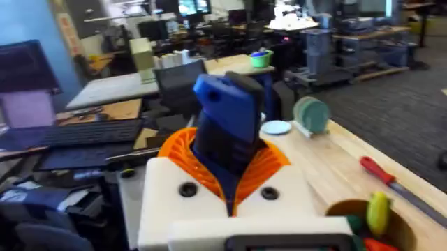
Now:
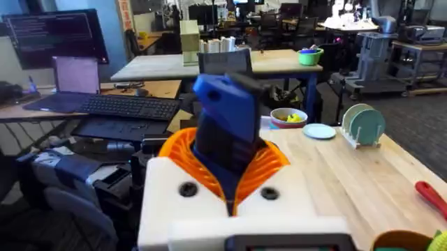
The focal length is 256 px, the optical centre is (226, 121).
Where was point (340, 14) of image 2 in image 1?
[284, 15]
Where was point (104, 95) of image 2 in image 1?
[62, 126]
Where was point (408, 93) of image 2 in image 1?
[354, 79]
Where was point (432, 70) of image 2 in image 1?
[371, 57]
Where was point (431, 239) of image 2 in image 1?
[369, 201]
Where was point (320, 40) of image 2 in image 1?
[269, 41]
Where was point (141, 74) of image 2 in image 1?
[99, 98]
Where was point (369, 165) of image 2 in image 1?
[322, 150]
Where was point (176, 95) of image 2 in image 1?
[138, 115]
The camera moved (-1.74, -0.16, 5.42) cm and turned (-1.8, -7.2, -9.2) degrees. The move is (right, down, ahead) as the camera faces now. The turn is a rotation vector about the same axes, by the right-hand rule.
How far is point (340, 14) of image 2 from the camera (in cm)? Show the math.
Same point in image 1: (284, 15)
Lens distortion: small
Without the rotation = (284, 15) rotated by (1.8, 7.2, 9.2) degrees = (338, 15)
Disparity in x = 338 − 340 = -2 px, too small to triangulate
Depth ≈ 467.1 cm
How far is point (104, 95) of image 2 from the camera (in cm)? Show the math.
Same point in image 1: (62, 126)
Lens distortion: small
Without the rotation = (62, 126) rotated by (1.8, 7.2, 9.2) degrees = (106, 96)
Disparity in x = 106 − 104 = 2 px, too small to triangulate
Depth ≈ 117.9 cm
